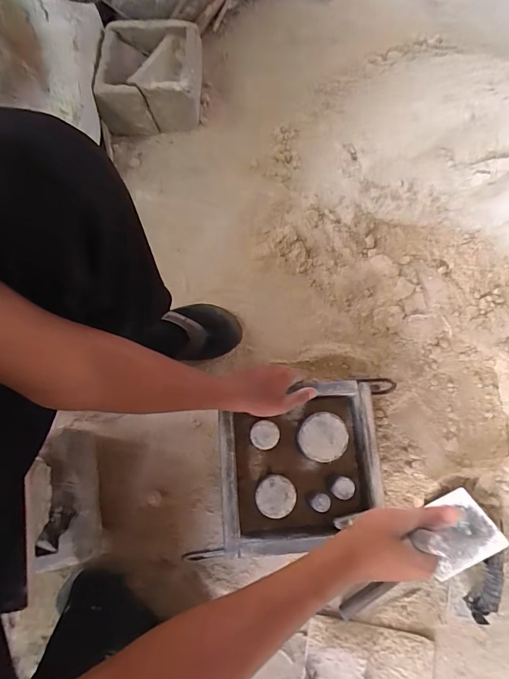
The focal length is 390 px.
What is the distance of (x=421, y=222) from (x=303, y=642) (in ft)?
2.541

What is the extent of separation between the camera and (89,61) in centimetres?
79.3

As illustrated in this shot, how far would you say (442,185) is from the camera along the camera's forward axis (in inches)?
27.53

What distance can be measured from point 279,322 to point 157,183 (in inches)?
15.03

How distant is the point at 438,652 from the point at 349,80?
3.697 ft

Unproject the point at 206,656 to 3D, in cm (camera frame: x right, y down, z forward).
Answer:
(-3.8, 25.4, 30.2)

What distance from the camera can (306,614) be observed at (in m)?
0.333

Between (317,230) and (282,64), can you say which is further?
(282,64)

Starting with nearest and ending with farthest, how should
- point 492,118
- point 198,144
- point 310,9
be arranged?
point 492,118 → point 198,144 → point 310,9

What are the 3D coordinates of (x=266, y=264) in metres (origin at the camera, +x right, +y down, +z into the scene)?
(0.025, -0.147, 0.789)

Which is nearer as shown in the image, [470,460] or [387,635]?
[387,635]

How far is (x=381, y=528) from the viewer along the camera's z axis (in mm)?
375

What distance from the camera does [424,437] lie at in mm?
678

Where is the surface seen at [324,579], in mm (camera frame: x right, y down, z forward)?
(65, 224, 349)

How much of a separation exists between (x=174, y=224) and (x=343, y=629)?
2.604 ft

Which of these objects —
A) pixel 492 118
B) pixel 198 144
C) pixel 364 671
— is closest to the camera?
pixel 364 671

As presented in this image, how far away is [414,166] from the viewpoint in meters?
0.728

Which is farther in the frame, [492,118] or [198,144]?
[198,144]

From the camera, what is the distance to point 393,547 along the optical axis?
36.5 cm

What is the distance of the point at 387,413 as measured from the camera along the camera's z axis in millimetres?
696

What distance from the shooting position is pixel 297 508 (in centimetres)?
61.5

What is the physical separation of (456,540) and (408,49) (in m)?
1.076

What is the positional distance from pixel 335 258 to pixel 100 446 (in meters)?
0.563
